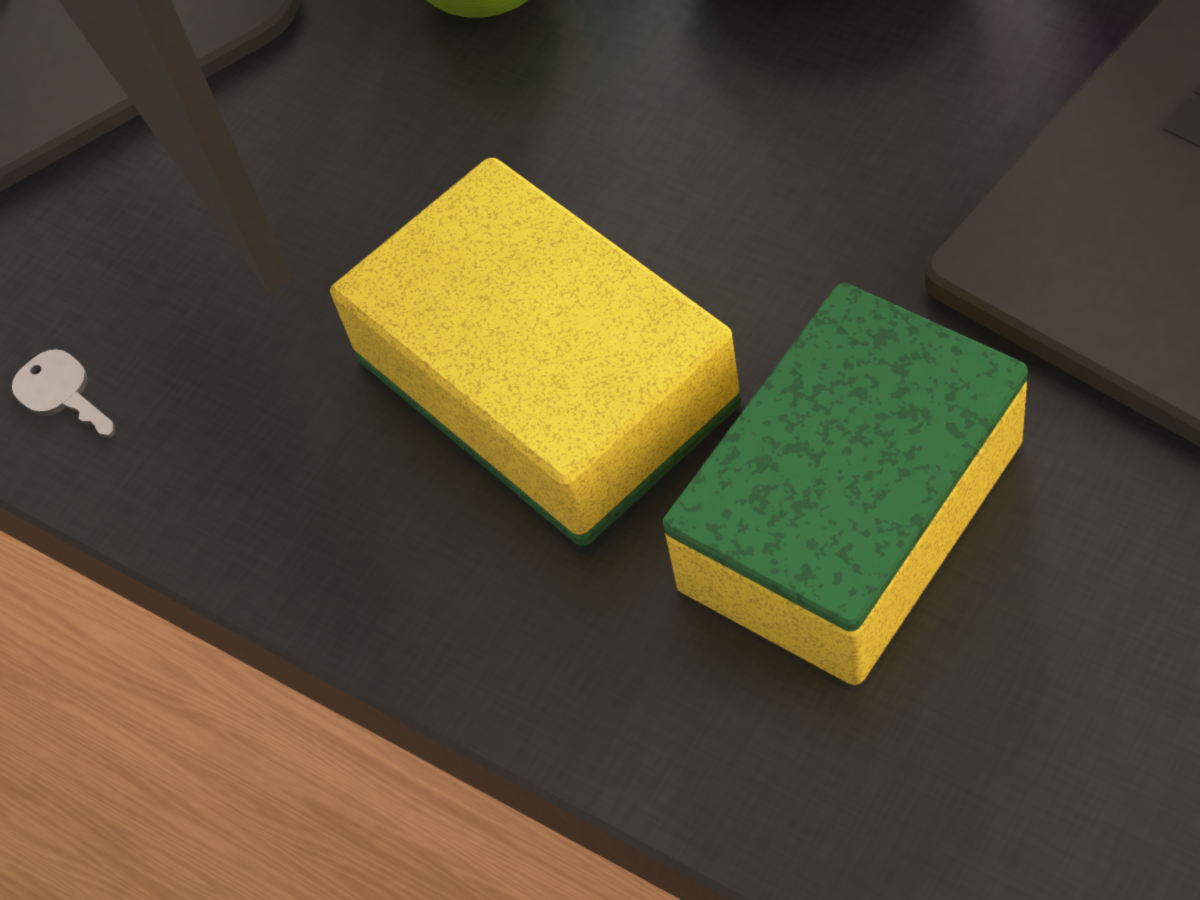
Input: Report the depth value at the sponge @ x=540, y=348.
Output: about 60.7 cm
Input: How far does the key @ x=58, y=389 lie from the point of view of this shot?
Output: about 67.0 cm
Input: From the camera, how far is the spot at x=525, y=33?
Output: about 73.3 cm
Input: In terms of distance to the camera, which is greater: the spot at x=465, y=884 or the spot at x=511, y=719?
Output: the spot at x=465, y=884
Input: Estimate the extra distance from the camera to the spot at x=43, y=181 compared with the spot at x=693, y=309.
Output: about 11.9 cm
